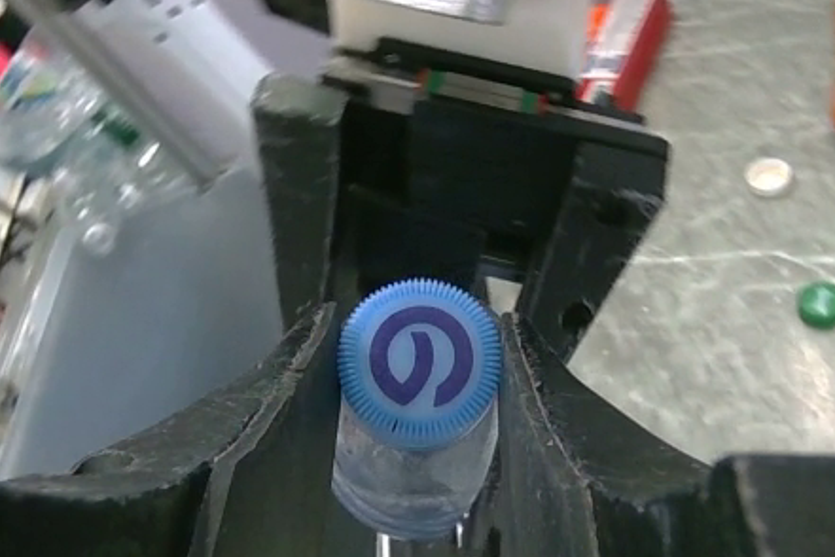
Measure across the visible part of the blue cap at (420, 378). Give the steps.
Real size: about 3.1 cm
Endpoints: (420, 281), (420, 449)
Size in the image = 449 - 281 = 168 px
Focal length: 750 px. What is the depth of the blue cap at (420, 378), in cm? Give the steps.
Distance = focal length * real size / size in the image = 750 * 3.1 / 168 = 13.8 cm
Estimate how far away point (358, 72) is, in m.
0.18
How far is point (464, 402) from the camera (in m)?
0.14
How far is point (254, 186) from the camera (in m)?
0.87
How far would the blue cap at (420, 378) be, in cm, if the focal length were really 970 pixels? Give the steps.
Distance = focal length * real size / size in the image = 970 * 3.1 / 168 = 17.9 cm
